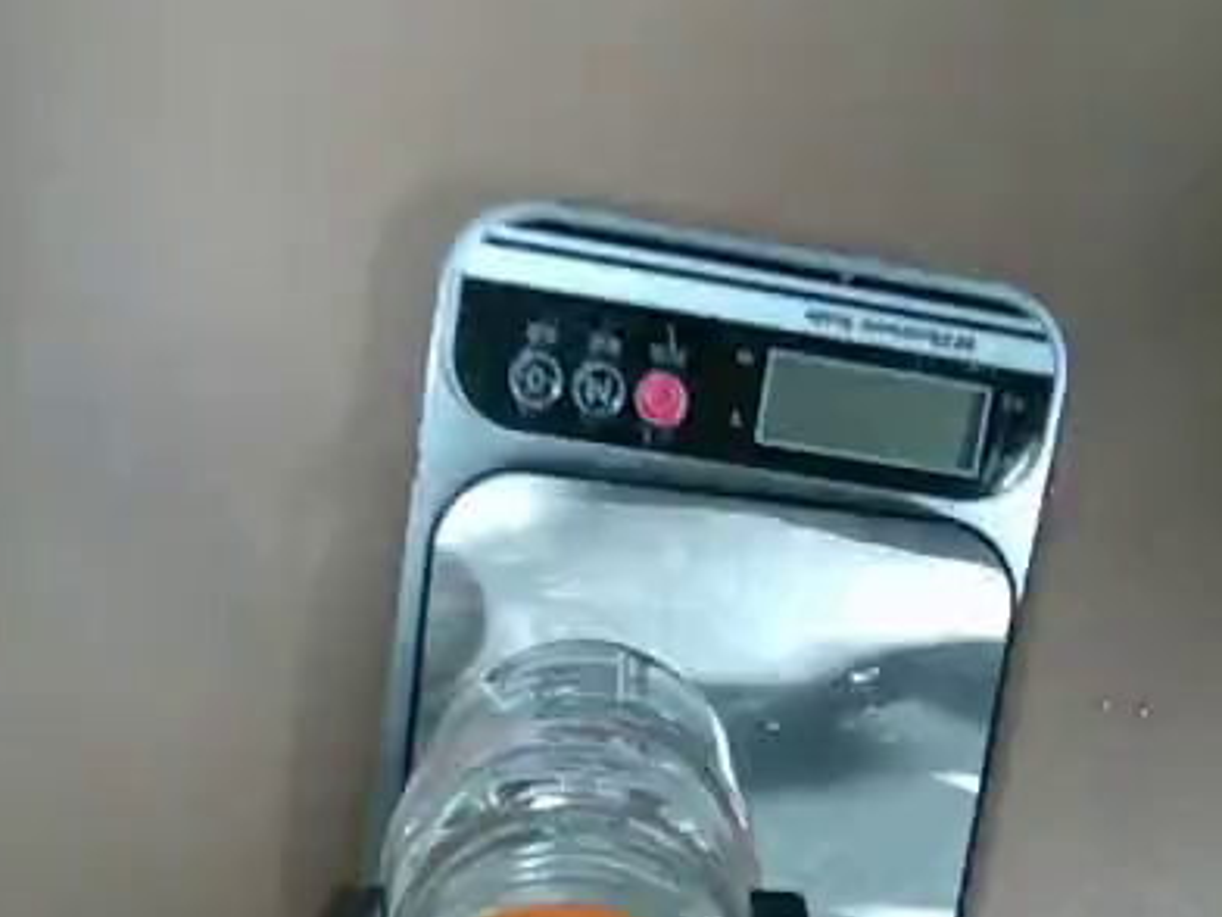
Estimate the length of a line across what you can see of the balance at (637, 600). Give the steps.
Real size ≈ 14.6 cm
Edges: (406, 554), (1005, 674)
Apparent size = √((1005 - 406)² + (674 - 554)²) = 611 px
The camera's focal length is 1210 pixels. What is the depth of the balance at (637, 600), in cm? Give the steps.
Distance from the camera = focal length × real size / apparent size = 1210 × 14.6 / 611 = 28.9 cm
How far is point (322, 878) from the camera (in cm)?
30.9
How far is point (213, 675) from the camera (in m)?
0.30
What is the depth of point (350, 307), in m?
0.29
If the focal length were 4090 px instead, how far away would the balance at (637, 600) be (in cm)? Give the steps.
Distance from the camera = focal length × real size / apparent size = 4090 × 14.6 / 611 = 97.7 cm
